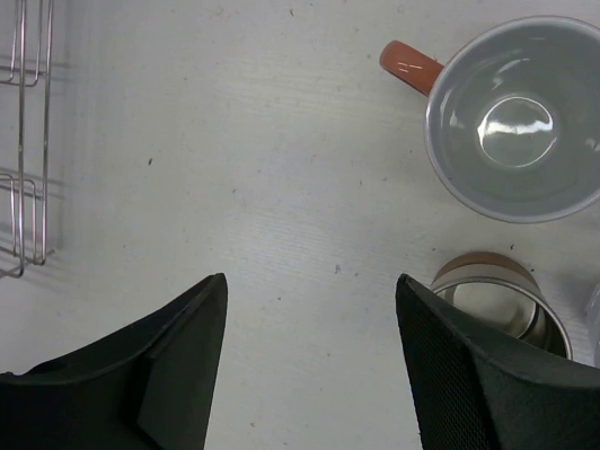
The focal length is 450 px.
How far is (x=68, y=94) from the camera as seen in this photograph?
402mm

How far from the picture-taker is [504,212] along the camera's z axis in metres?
0.182

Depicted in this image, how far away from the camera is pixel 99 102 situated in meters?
0.389

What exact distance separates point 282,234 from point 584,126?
0.209 m

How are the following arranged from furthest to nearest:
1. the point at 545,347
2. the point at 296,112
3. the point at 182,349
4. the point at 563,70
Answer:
the point at 296,112
the point at 545,347
the point at 563,70
the point at 182,349

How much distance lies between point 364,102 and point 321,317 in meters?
0.160

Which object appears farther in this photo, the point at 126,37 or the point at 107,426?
the point at 126,37

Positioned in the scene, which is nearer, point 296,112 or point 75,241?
point 296,112

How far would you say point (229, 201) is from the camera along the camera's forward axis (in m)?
0.352

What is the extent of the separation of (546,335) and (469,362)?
0.193 m

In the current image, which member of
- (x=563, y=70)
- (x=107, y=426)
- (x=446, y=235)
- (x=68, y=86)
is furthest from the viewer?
(x=68, y=86)

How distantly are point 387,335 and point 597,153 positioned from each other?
187mm

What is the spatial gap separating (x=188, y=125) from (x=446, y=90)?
22.9 cm

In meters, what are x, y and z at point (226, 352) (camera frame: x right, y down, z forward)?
(-0.062, 0.107, 0.376)

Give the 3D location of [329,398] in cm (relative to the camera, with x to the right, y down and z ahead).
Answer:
(2.3, 13.4, 34.4)

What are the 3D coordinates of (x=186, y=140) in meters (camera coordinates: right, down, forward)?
(-0.091, -0.068, 0.360)

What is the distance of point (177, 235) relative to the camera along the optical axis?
0.377 metres

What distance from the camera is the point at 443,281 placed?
0.223 meters

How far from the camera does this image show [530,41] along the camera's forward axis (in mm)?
174

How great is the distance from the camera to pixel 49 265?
447mm

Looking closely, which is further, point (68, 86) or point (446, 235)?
point (68, 86)

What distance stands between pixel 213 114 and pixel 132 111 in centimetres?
8.2

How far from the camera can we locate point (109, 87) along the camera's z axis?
38.2 cm
